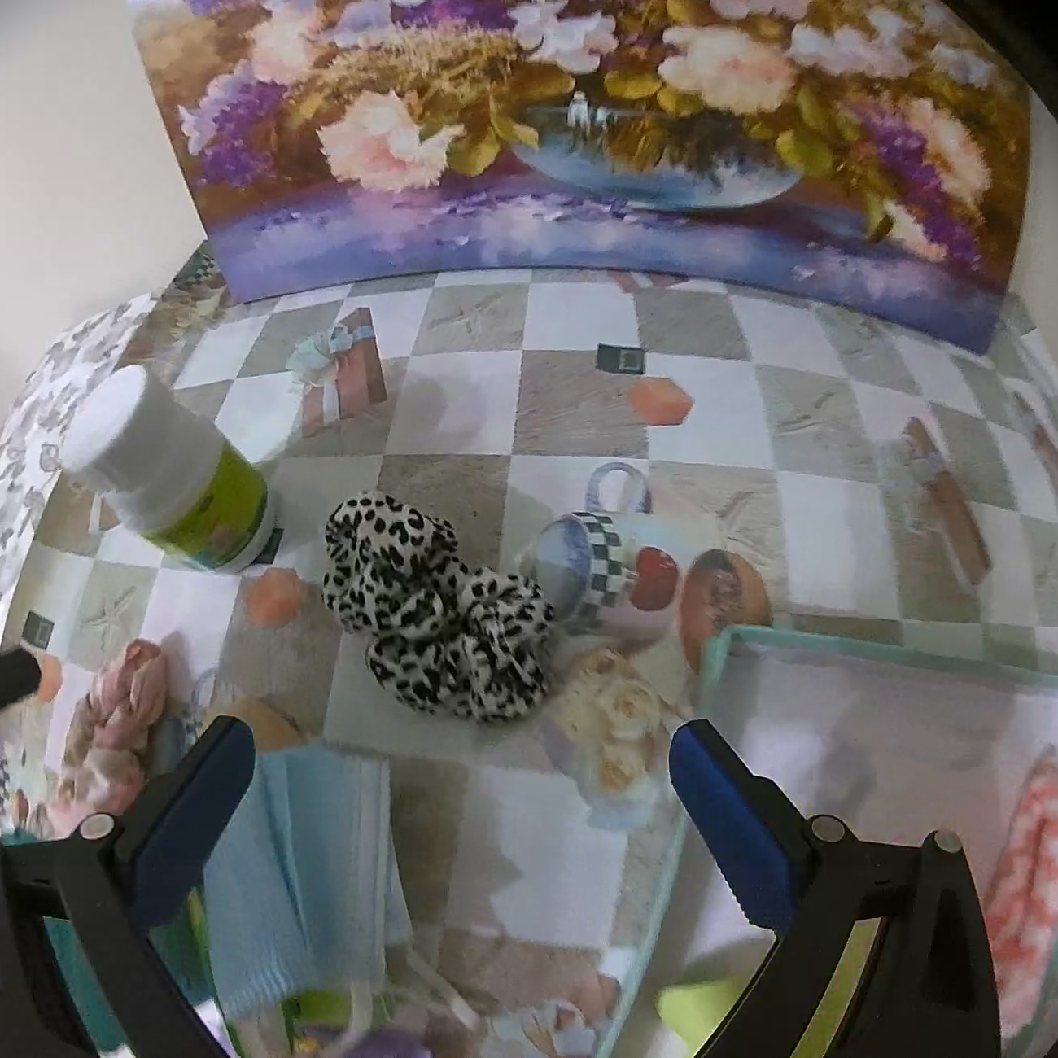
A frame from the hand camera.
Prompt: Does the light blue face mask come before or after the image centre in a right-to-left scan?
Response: after

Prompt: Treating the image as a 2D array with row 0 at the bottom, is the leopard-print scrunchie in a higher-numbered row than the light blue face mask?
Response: yes

